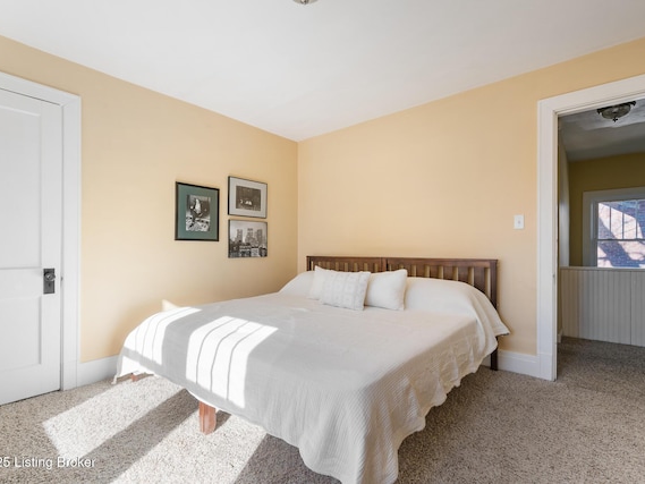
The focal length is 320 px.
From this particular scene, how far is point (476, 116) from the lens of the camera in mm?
2880

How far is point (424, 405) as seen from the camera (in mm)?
1572

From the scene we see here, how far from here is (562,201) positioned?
394 cm

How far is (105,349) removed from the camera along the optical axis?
267 centimetres

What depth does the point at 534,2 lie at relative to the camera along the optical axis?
6.01 feet

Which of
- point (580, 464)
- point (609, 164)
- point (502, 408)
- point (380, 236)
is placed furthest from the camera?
point (609, 164)

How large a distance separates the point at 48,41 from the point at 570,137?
17.2 feet

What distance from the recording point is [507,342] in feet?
8.99

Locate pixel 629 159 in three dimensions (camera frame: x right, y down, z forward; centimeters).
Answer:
(462, -124, 472)

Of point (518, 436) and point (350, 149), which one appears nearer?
point (518, 436)

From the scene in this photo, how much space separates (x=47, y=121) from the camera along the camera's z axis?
7.86 ft

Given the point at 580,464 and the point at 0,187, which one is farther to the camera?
the point at 0,187

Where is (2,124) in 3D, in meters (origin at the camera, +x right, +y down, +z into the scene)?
(-2.15, -0.80, 2.24)

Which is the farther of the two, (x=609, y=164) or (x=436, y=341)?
(x=609, y=164)

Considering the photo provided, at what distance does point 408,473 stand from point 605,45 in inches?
120

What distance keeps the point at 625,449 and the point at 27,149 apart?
4104 millimetres

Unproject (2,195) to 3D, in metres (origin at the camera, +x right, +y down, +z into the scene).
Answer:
(-2.14, -0.31, 2.23)

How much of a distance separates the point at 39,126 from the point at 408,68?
2774mm

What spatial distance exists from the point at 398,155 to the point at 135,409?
122 inches

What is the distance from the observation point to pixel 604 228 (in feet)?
16.3

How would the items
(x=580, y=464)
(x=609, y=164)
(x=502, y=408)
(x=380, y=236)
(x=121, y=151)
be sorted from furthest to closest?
(x=609, y=164), (x=380, y=236), (x=121, y=151), (x=502, y=408), (x=580, y=464)

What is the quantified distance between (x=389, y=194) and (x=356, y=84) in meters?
1.17

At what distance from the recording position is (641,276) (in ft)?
11.2
